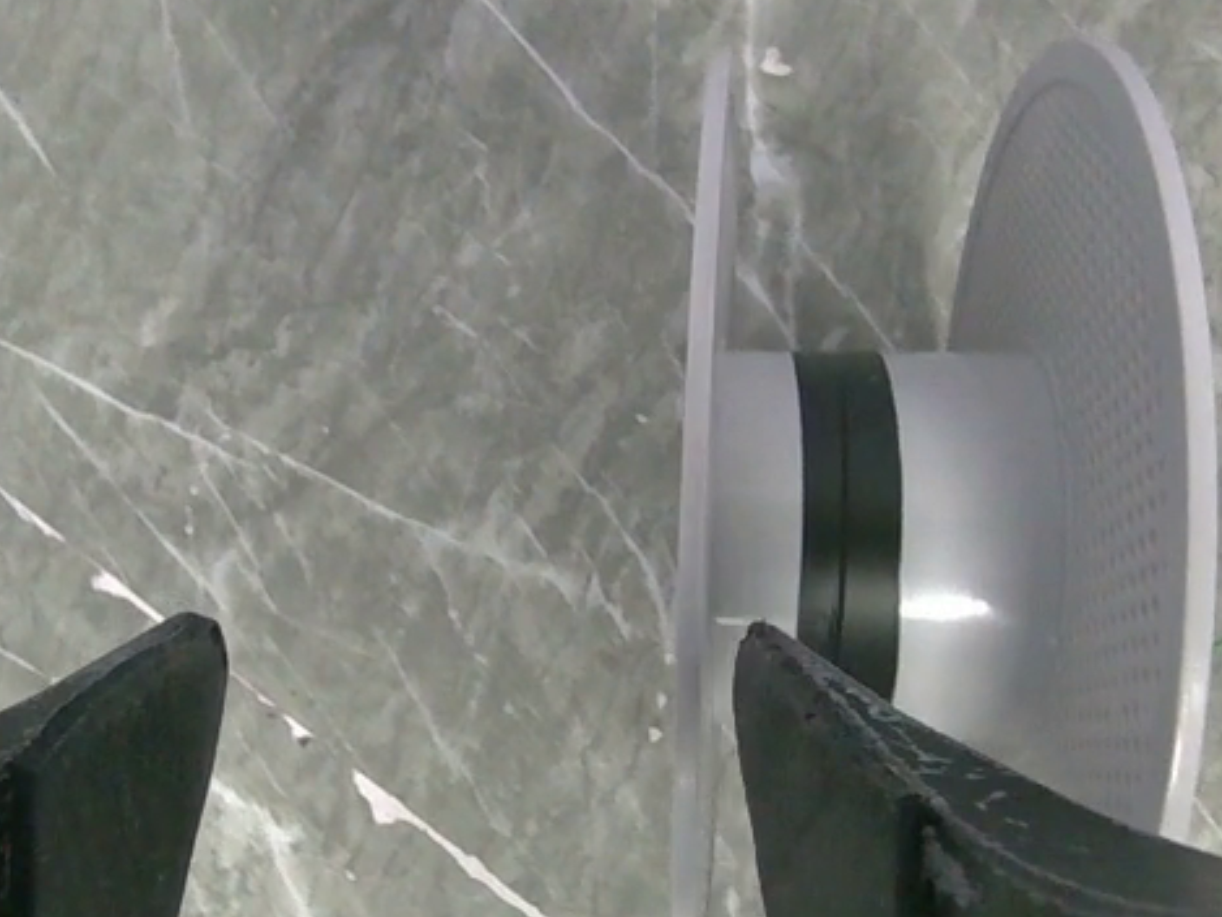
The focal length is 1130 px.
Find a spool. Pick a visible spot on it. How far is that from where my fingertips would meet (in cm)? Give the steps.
Where the fingertips would meet: pixel (474, 639), depth ≈ 14.9 cm
Spool: pixel (949, 501), depth ≈ 20.4 cm
Ahead = object depth - fingertip depth = 20.4 - 14.9 = 5.5 cm
Right of the fingertips ≈ 8.4 cm
Down from the fingertips ≈ -1.8 cm
Distance = √(ahead² + right² + down²) = √(5.5² + 8.4² + (-1.8)²) = 10.2 cm
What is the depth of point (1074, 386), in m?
0.187
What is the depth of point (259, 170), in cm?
37.6
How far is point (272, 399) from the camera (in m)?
0.374
